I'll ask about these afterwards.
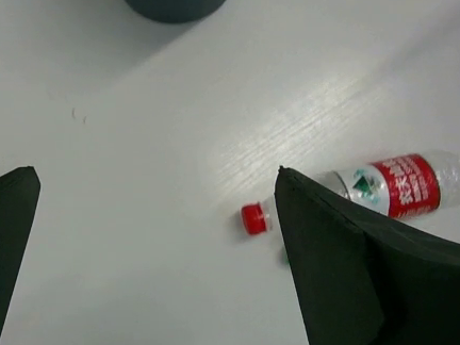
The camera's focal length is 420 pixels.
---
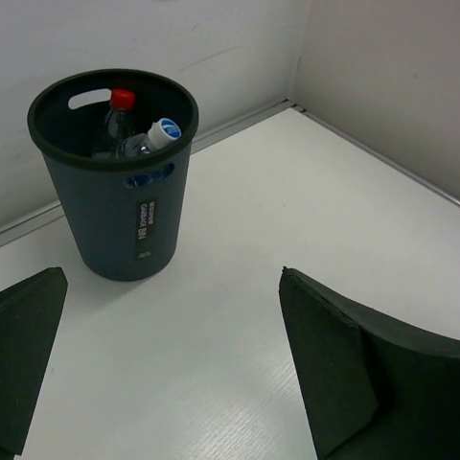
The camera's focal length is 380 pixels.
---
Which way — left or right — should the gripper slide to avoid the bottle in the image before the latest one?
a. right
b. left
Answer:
b
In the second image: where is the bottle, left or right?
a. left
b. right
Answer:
a
